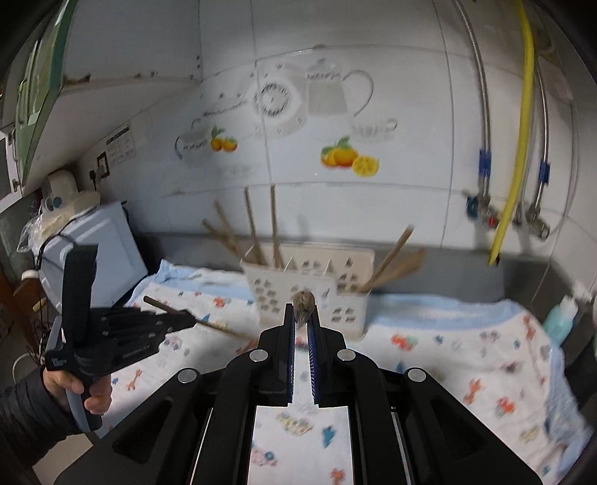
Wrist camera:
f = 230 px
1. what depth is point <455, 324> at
about 34.5 centimeters
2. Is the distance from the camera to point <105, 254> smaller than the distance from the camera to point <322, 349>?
no
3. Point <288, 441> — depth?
about 22.5 centimeters
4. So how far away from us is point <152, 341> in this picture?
about 16.7 centimeters
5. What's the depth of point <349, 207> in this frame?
about 40.5 centimeters
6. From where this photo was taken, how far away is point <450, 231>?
about 36.0 centimeters
